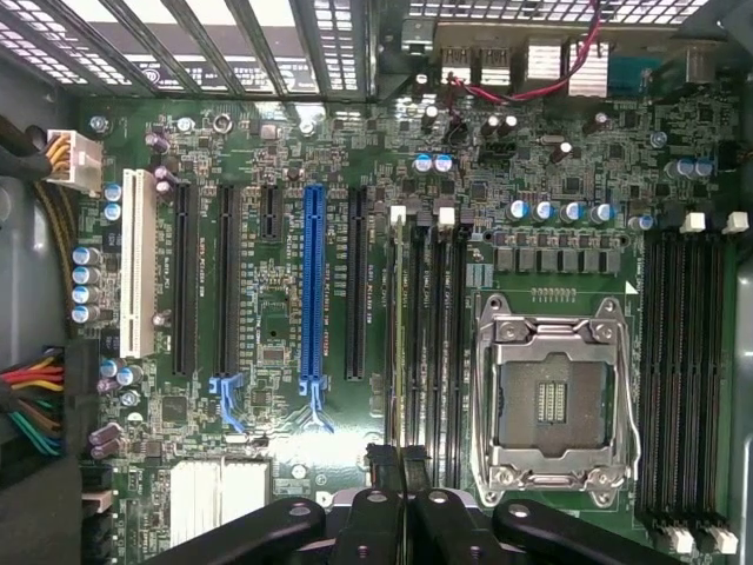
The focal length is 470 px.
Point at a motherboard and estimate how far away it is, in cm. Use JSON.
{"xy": [331, 281], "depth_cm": 22.4}
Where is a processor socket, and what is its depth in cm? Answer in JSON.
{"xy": [553, 423], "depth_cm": 22.3}
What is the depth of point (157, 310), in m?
0.223
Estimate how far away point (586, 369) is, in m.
0.223
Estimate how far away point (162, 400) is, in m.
0.224
